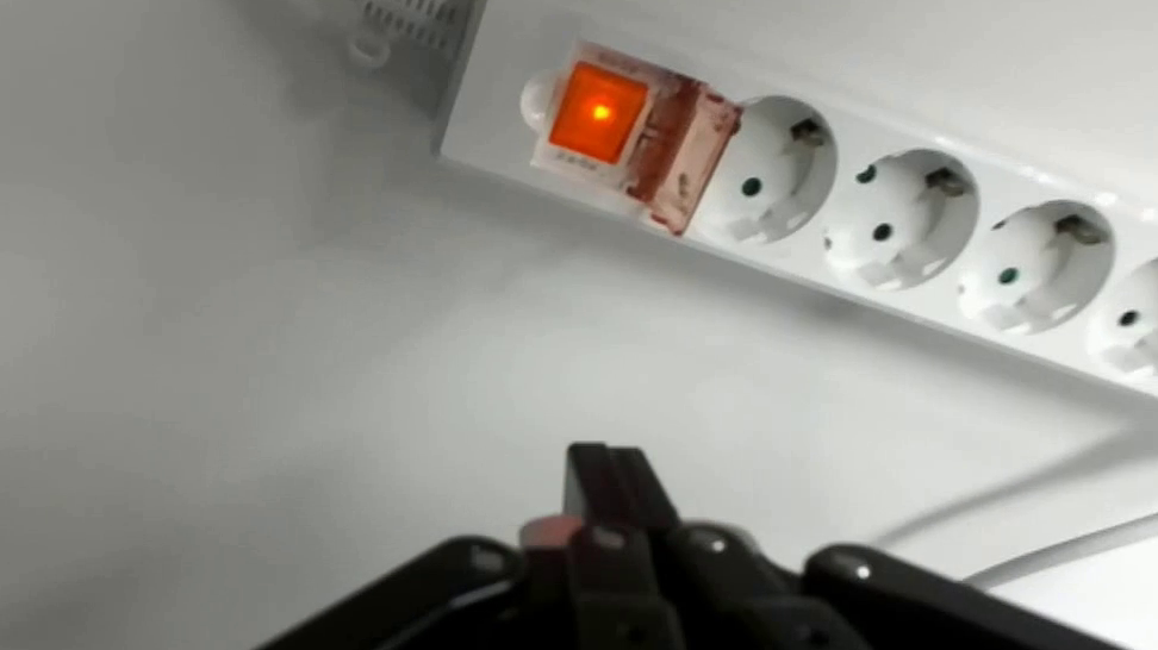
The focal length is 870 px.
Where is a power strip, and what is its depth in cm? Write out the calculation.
Location: (873, 210)
Edges: (810, 284), (876, 108)
Size in pixels = √((876 − 810)² + (284 − 108)²) = 188 px
Actual size ≈ 4.9 cm
Distance = focal length × actual size / size in pixels = 870 × 4.9 / 188 = 22.7 cm
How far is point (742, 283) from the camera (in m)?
0.286
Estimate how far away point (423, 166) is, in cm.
27.1
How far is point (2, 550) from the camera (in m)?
0.353
